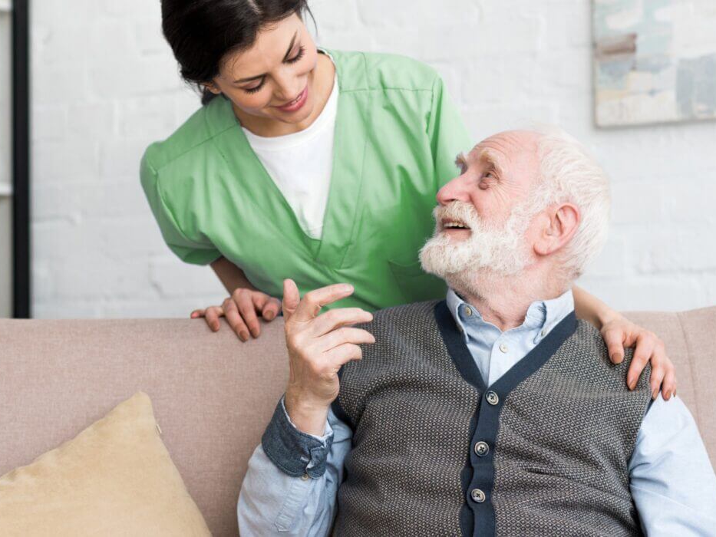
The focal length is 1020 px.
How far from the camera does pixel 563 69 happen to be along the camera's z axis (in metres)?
2.31

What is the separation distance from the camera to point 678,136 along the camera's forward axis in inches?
87.6

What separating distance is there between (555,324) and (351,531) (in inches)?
16.3

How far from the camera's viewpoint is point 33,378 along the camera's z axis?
1.63 meters

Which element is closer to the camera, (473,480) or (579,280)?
(473,480)

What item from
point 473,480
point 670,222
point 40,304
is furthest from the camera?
point 40,304

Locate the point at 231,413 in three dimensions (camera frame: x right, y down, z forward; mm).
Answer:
(-203, 234, 1633)

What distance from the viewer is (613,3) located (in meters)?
2.25

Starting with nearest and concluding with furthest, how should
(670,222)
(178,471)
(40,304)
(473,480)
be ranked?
(473,480), (178,471), (670,222), (40,304)

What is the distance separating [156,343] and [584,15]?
1.24m

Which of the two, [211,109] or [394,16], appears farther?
[394,16]

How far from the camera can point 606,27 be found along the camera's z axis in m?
2.25

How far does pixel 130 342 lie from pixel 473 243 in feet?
1.98

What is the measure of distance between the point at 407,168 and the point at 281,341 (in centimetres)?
36

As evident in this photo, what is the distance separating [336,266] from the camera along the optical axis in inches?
67.8

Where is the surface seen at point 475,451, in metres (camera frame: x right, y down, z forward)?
(0.15, 0.24, 1.35)

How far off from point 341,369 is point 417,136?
1.44 ft

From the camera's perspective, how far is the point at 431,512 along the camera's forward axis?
1.34 m

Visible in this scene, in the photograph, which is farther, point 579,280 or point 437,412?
point 579,280

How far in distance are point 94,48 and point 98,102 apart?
5.8 inches

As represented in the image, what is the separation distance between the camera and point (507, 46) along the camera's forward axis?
7.73 feet

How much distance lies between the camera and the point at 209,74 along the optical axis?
152cm

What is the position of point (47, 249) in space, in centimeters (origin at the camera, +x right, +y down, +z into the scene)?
(-84, -5, 273)
